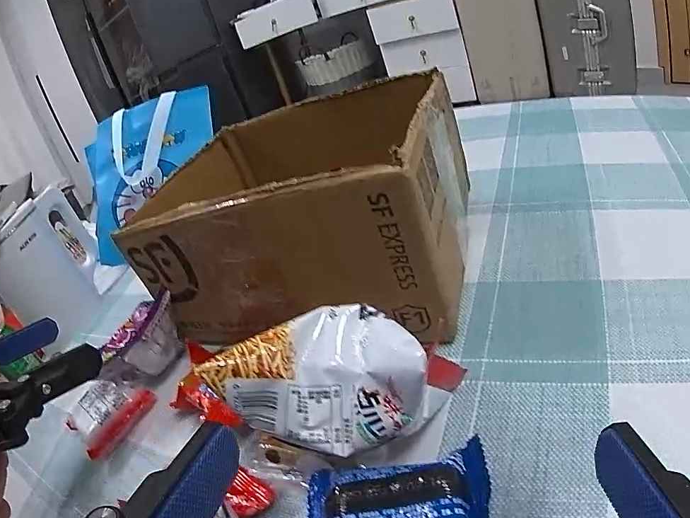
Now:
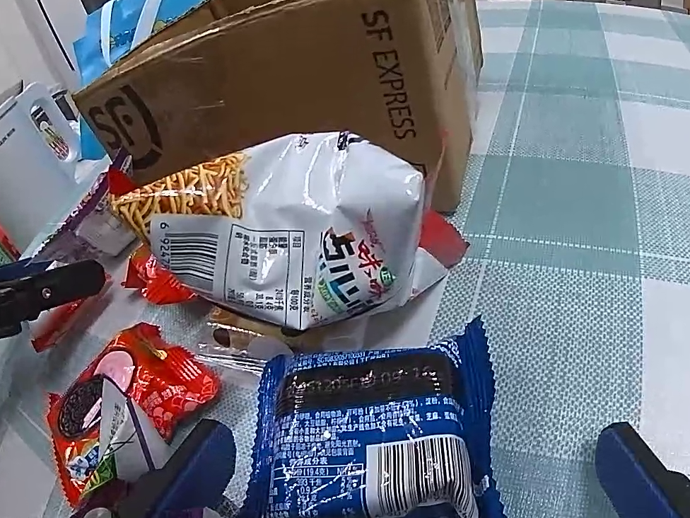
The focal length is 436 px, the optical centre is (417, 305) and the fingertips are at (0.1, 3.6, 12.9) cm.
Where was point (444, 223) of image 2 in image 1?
[445, 362]
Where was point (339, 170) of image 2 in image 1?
[363, 338]
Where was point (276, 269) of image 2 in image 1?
[322, 414]
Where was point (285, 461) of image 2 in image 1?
out of view
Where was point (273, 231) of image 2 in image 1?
[317, 386]
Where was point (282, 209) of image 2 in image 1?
[323, 369]
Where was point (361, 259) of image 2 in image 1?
[386, 407]
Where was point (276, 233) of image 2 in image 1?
[320, 388]
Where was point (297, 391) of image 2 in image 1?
[342, 498]
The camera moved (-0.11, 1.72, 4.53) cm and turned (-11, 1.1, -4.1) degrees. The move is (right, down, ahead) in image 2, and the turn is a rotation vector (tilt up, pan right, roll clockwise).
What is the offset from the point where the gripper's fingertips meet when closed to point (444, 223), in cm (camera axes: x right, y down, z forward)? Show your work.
In image 1: (445, 362)
Lens distortion: small
Corrected for the turn = (445, 362) rotated by (11, -1.1, 4.1) degrees = (435, 280)
Shift in y = 280 - 223 = 57 px
Pixels from centre = 280 - 305 = -25 px
Depth = (focal length * move down - pixels from centre * move ahead) / shift = (436 * 1.72 - (-25) * 4.53) / 57 = (749.92 - (-113.25)) / 57 = 863.17 / 57 = 15.1 cm
Right of the camera = (x - centre x) * depth / focal length = (444 - 417) * 15.1 / 436 = 0.9 cm
Down from the camera = (y - centre y) * depth / focal length = (223 - 305) * 15.1 / 436 = -2.8 cm
Offset = (right, down, depth) - fingertips = (0.9, -2.8, 15.1) - (0.1, 3.6, 12.9) = (0.8, -6.4, 2.2) cm
Would the fingertips close on that exact spot? no
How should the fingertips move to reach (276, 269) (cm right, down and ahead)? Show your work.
In image 1: (322, 414)
Lens distortion: too large to triangulate
Depth by eye: about 11.3 cm
Right of the camera: about -3.8 cm
Down from the camera: about -1.0 cm
Offset = (right, down, depth) - fingertips = (-3.8, -1.0, 11.3) - (0.1, 3.6, 12.9) = (-3.9, -4.6, -1.6) cm
Would the fingertips close on that exact spot? no
